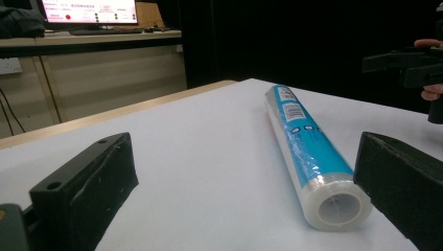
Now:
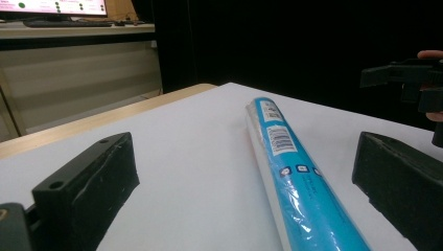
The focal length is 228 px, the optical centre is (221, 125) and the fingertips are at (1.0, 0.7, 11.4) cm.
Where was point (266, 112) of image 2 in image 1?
[283, 94]
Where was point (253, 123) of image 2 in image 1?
[271, 104]
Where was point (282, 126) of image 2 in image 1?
[295, 103]
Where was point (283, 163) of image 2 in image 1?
[294, 125]
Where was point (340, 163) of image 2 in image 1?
[346, 138]
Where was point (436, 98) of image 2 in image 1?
[418, 74]
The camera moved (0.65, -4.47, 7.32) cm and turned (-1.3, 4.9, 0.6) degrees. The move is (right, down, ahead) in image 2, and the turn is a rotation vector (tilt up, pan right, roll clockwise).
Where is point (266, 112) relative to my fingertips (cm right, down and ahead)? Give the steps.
In image 1: (283, 94)
Lens distortion: small
Without the rotation = (283, 94) rotated by (1.3, -4.9, -0.6) degrees = (262, 89)
Disparity in y = 89 - 112 = -23 px
Pixels from centre = 89 - 125 = -36 px
Depth = (focal length × move down - pixels from centre × move ahead) / disparity = (228 × (-4.47) - (-36) × 7.32) / (-23) = (-1019.16 - (-263.52)) / (-23) = -755.64 / (-23) = 32.9 cm
Right of the camera = (x - centre x) × depth / focal length = (266 - 221) × 32.9 / 228 = 6.5 cm
Down from the camera = (y - centre y) × depth / focal length = (112 - 125) × 32.9 / 228 = -1.9 cm
Offset = (right, down, depth) - fingertips = (6.5, -1.9, 32.9) - (1.0, 0.7, 11.4) = (5.5, -2.6, 21.5) cm
Would the fingertips close on that exact spot? no
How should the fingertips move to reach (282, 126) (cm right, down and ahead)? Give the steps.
In image 1: (295, 103)
Lens distortion: small
Without the rotation = (295, 103) rotated by (1.3, -4.9, -0.6) degrees = (274, 98)
Disparity in y = 98 - 126 = -28 px
Pixels from centre = 98 - 125 = -27 px
Depth = (focal length × move down - pixels from centre × move ahead) / disparity = (228 × (-4.47) - (-27) × 7.32) / (-28) = (-1019.16 - (-197.64)) / (-28) = -821.52 / (-28) = 29.3 cm
Right of the camera = (x - centre x) × depth / focal length = (282 - 221) × 29.3 / 228 = 7.8 cm
Down from the camera = (y - centre y) × depth / focal length = (126 - 125) × 29.3 / 228 = 0.1 cm
Offset = (right, down, depth) - fingertips = (7.8, 0.1, 29.3) - (1.0, 0.7, 11.4) = (6.8, -0.6, 17.9) cm
Would the fingertips close on that exact spot? no
